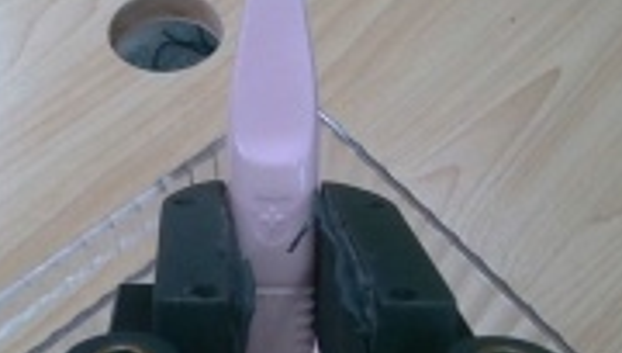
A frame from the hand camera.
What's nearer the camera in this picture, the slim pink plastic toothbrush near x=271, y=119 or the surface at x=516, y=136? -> The slim pink plastic toothbrush near x=271, y=119.
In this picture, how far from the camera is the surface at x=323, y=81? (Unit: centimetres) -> Around 31.1cm.
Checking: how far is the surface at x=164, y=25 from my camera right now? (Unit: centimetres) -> Around 33.8cm.
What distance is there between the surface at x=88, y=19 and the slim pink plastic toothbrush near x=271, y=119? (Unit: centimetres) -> Around 24.6cm.
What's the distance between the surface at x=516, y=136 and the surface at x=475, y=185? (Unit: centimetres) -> Around 3.0cm.
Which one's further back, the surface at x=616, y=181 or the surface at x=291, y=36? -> The surface at x=616, y=181.
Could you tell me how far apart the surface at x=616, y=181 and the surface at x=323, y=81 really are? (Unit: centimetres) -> Around 11.7cm.
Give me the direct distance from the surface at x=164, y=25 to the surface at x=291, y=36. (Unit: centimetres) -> Around 24.4cm.
